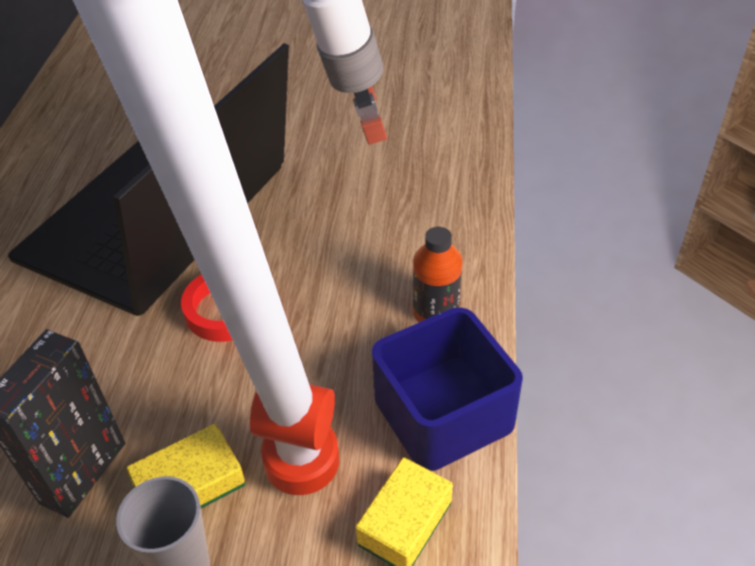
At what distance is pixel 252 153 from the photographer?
1.117m

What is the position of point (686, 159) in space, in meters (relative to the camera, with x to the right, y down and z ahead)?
(0.985, -0.393, 2.660)

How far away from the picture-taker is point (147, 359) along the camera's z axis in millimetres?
994

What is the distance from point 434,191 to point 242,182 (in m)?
0.271

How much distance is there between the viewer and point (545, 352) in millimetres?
2149

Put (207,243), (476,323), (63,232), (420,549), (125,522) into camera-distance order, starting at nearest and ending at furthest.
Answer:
(207,243) < (125,522) < (420,549) < (476,323) < (63,232)

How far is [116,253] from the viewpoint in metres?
1.101

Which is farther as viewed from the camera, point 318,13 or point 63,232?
point 63,232

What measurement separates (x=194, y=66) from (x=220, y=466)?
512 millimetres

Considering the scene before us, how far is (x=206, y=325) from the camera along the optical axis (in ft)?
3.266

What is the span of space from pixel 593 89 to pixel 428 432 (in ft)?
7.813

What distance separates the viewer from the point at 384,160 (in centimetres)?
123.7

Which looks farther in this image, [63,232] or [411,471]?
[63,232]

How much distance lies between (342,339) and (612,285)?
4.815 ft

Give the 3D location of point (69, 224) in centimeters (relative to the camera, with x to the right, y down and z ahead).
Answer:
(-42.3, -8.1, 114.5)

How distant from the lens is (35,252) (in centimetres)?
110.8

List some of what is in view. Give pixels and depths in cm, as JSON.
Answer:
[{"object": "sponge", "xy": [194, 465], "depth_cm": 85.2}, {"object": "cup", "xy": [163, 524], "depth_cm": 79.8}]

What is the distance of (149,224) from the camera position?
953 millimetres
